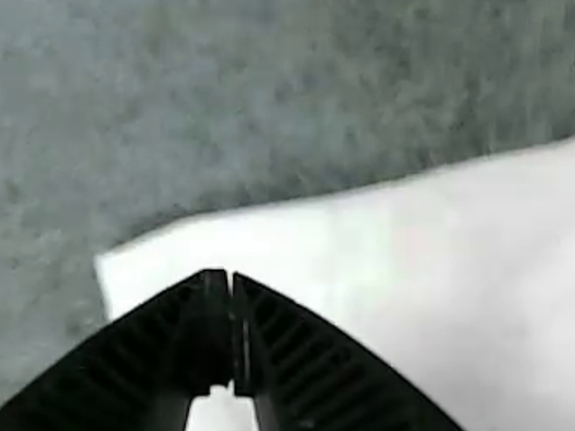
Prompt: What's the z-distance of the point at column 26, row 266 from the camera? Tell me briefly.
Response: About 215 mm from the camera.

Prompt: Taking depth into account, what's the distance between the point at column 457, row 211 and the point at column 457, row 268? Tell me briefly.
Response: About 16 mm.

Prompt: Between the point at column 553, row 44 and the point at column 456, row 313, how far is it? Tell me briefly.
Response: I'd say 79 mm.

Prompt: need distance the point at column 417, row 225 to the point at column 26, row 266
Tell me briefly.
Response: Somewhere around 108 mm.

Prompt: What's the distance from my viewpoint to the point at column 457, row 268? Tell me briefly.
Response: Around 222 mm.

